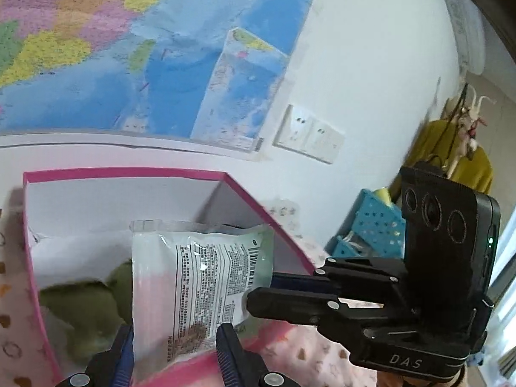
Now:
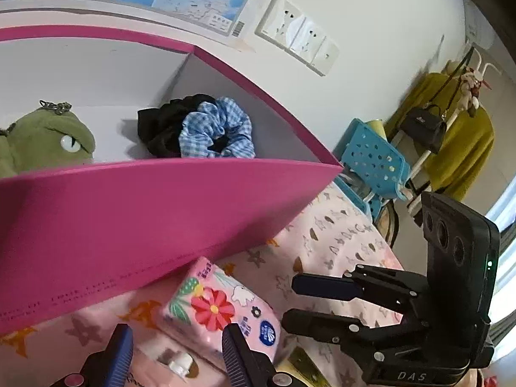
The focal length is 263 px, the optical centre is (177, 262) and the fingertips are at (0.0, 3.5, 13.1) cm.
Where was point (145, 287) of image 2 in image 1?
[200, 380]
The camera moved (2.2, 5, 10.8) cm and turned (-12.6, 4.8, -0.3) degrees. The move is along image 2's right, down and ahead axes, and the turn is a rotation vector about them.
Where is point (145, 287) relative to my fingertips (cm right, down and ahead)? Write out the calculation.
Match in image 1: (200, 380)
Lens distortion: small
With the camera's turn undone = (200, 380) rotated by (12.6, -4.8, 0.3) degrees = (177, 316)
Shift in x = 177 - 145 = 32 px
Pixels from centre = 177 - 177 = 0 px
Depth = (focal length * move right - pixels from centre * move ahead) / shift = (263 * 2.2 - 0 * 10.8) / 32 = (578.6 - 0) / 32 = 578.6 / 32 = 18.1 cm
Right of the camera = (x - centre x) * depth / focal length = (145 - 177) * 18.1 / 263 = -2.2 cm
Down from the camera = (y - centre y) * depth / focal length = (287 - 262) * 18.1 / 263 = 1.7 cm
From the fingertips = (right, down, depth) - fingertips = (-2.2, 1.7, 18.1) - (0.0, 3.5, 13.1) = (-2.2, -1.8, 5.0) cm
Would closing now pinch that exact spot? no
